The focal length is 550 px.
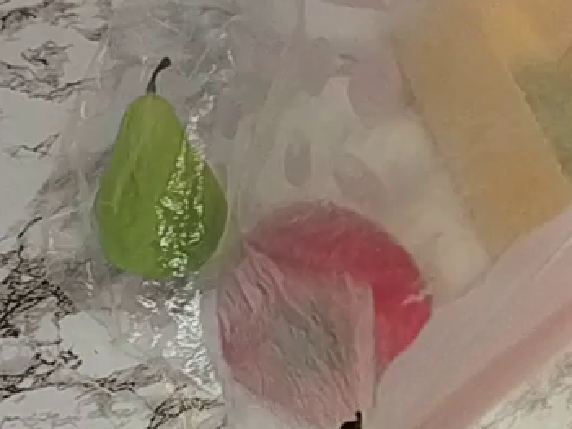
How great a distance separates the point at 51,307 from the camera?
1.021 feet

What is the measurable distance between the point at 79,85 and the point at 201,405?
8.54 inches

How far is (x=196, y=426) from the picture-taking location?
1.059ft

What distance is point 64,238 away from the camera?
322mm

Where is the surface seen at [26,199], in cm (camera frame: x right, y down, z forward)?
(-16.1, -0.6, 31.8)

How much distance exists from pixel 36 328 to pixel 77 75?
163 mm

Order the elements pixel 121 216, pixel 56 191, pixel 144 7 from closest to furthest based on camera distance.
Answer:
pixel 121 216 → pixel 56 191 → pixel 144 7

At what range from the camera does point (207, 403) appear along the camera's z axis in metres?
0.328

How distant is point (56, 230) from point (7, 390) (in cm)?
10.2

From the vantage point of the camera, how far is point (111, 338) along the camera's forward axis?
319 millimetres

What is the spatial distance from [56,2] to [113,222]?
175 mm

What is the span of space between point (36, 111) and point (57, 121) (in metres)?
0.016

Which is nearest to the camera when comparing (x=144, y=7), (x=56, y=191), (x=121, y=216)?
(x=121, y=216)

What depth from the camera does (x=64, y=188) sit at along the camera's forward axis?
1.073 feet

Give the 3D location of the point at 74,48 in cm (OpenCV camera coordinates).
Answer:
(-14.7, -10.8, 34.5)

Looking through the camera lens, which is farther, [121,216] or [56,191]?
[56,191]

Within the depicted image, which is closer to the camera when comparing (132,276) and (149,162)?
(149,162)

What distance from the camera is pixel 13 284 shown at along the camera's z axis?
306mm

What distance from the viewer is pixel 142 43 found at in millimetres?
361

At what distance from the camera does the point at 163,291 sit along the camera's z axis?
0.335m

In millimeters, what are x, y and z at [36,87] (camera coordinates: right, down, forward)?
(-166, -79, 332)

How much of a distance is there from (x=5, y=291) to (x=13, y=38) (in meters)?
0.165

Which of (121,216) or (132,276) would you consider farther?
(132,276)
